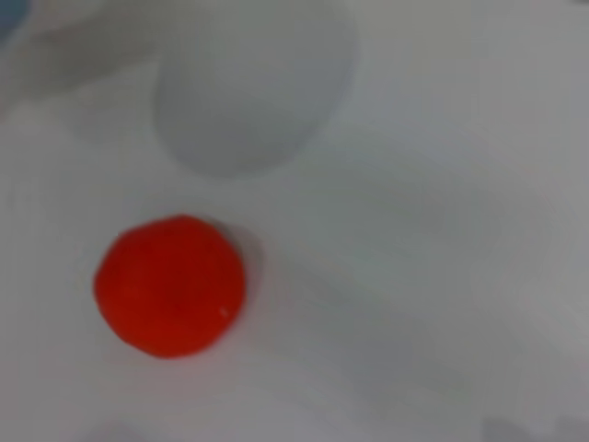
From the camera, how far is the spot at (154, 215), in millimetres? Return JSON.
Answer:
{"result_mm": 372}
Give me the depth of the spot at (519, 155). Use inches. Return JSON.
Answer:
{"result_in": 13}
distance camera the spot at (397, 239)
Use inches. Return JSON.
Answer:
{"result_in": 13}
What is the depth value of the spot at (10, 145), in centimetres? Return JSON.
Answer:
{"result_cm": 44}
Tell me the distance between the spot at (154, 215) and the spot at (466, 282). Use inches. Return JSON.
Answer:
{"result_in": 8}
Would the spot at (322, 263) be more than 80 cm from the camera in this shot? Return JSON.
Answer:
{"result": false}
